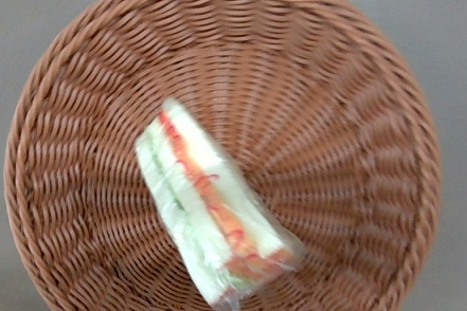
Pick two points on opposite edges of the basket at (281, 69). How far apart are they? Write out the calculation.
Real size ≈ 28.9 cm
Edge pixels: (31, 277), (413, 78)
Size in the image = √((413 - 31)² + (277 - 78)²) = 431 px
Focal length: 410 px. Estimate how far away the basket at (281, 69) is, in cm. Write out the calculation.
Depth = focal length × real size / size in the image = 410 × 28.9 / 431 = 27.5 cm
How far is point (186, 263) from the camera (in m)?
0.220
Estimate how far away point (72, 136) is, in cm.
29.9
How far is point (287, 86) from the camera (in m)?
0.295
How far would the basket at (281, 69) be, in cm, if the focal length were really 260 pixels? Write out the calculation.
Depth = focal length × real size / size in the image = 260 × 28.9 / 431 = 17.4 cm
